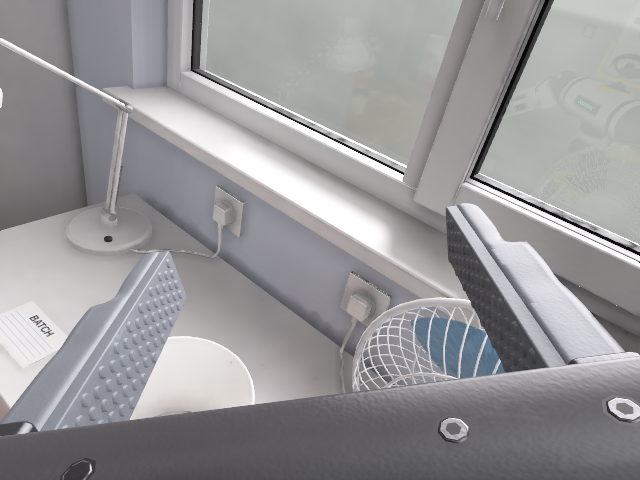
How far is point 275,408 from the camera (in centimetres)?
6.4

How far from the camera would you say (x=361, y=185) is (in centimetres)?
80.1

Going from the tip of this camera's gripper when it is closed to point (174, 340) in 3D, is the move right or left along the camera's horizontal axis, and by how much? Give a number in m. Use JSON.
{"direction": "left", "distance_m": 0.186}

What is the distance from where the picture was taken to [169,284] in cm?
14.7

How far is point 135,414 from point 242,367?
6.51 inches

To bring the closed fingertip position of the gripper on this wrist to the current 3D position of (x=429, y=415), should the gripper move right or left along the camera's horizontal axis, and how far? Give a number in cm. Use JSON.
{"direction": "right", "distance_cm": 1.8}

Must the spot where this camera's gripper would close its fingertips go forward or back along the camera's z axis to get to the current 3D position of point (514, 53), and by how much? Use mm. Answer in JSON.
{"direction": "forward", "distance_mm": 411}

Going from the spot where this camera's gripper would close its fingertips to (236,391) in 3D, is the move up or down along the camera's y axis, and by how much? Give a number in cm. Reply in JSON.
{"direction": "down", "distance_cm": 19.3}

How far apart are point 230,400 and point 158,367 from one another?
0.344 ft

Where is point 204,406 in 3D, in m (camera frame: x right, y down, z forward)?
(-0.164, 0.236, 0.630)

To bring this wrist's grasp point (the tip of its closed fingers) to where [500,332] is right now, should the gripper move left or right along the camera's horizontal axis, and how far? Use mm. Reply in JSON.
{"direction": "right", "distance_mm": 45}

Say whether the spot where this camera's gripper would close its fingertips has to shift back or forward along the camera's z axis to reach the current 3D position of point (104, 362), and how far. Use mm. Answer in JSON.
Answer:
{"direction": "back", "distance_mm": 47}

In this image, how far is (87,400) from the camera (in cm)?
9.6

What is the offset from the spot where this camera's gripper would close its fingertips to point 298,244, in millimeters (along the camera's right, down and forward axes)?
(-36, 4, 678)

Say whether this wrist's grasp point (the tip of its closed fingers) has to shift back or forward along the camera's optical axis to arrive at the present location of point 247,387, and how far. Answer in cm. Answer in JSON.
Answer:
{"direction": "forward", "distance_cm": 40.0}

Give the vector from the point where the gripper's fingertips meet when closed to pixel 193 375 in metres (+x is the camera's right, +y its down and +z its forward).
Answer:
(-0.170, 0.181, 0.458)

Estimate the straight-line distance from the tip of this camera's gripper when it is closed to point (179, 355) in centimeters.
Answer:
50.0

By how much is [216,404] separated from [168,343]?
11.5 centimetres

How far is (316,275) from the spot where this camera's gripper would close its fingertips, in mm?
678

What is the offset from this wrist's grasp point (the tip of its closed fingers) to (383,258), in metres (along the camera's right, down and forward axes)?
(0.095, 0.022, 0.490)
